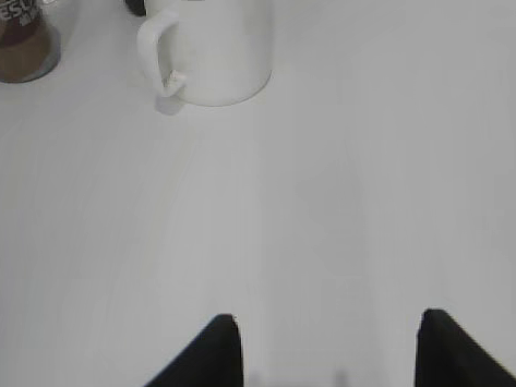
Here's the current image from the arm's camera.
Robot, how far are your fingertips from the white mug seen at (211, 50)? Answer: 12.4 inches away.
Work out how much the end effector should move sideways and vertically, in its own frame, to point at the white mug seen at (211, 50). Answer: Go 3.1 inches left and 1.5 inches up.
